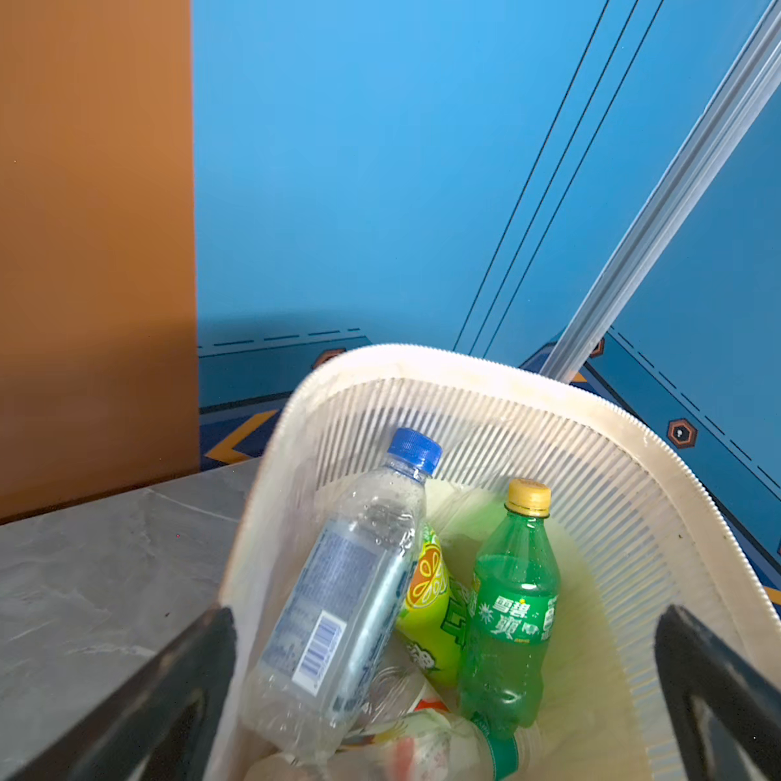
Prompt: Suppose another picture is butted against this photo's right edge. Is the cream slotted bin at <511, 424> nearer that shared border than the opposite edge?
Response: yes

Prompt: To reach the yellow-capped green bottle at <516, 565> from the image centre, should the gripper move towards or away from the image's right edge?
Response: towards

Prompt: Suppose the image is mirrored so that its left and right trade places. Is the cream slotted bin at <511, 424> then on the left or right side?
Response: left

